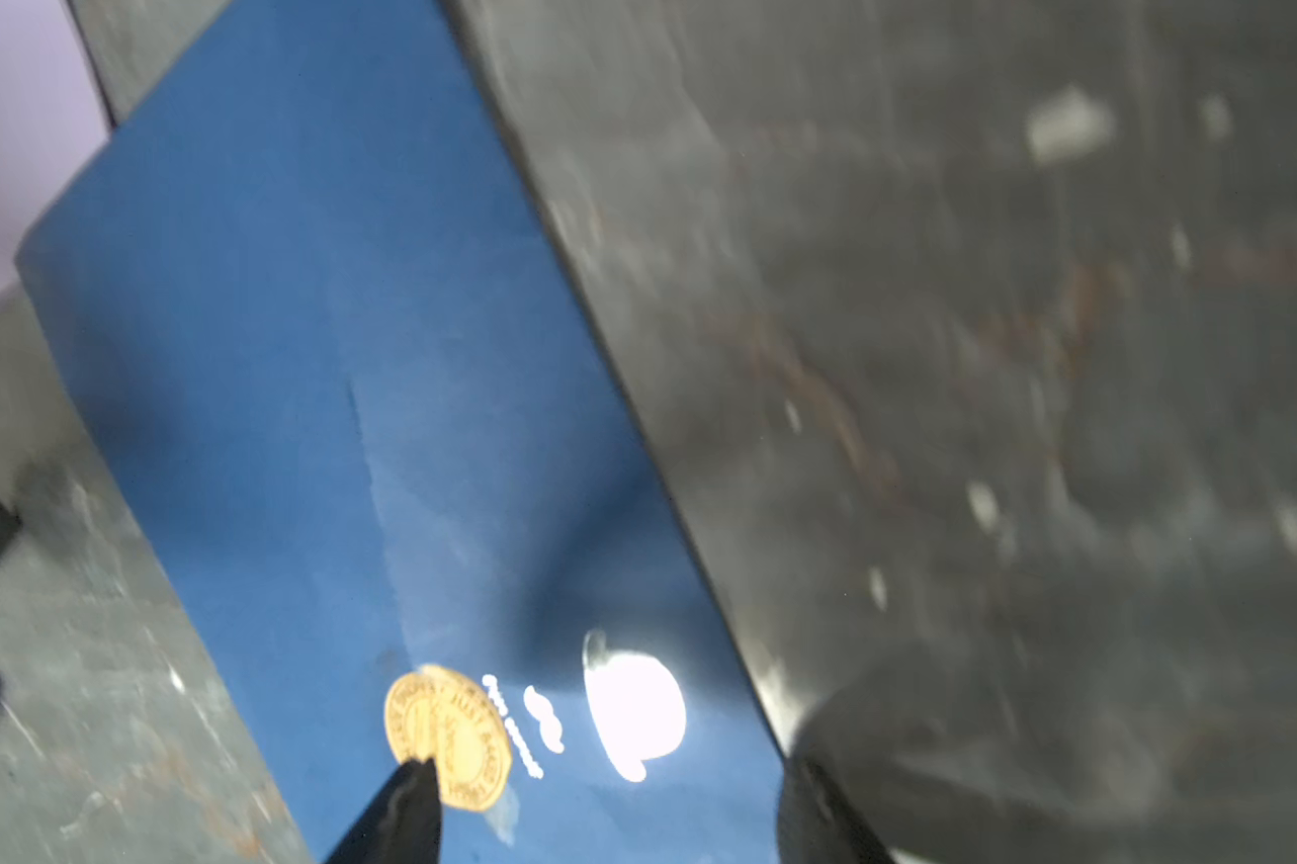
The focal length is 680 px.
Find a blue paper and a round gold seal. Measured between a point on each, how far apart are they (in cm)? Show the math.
Blue paper: at (334, 370), depth ≈ 10.4 cm
Round gold seal: at (442, 720), depth ≈ 11.6 cm
Gap across the image ≈ 5.7 cm
Depth gap = 11.6 − 10.4 = 1.2 cm
Distance = √(gap across the image² + depth gap²) = √(5.7² + 1.2²) = 5.8 cm
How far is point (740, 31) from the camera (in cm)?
7.5
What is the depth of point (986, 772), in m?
0.08
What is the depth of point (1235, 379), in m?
0.07
